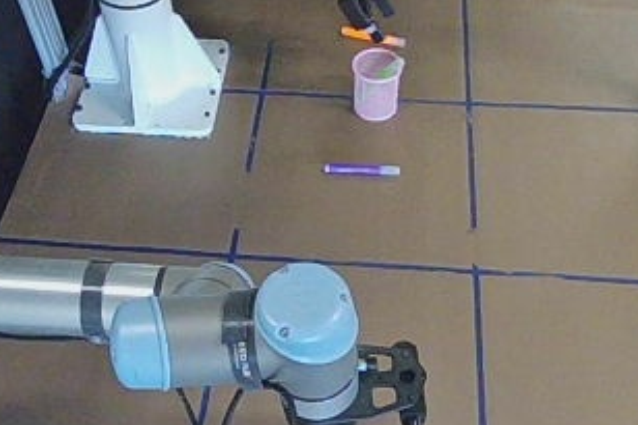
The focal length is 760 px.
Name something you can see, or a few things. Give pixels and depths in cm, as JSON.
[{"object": "pink mesh pen holder", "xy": [375, 83], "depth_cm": 139.6}, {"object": "purple highlighter pen", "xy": [332, 166], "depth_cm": 136.0}]
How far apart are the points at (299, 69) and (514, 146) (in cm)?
45.3
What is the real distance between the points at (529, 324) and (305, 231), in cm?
39.3
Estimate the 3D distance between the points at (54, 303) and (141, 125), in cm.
76.5
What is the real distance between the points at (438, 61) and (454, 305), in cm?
59.3
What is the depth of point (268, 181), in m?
1.351
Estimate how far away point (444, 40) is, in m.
1.574
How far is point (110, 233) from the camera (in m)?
1.283
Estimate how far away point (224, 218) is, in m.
1.302
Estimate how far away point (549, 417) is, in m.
1.090
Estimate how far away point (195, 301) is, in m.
0.606
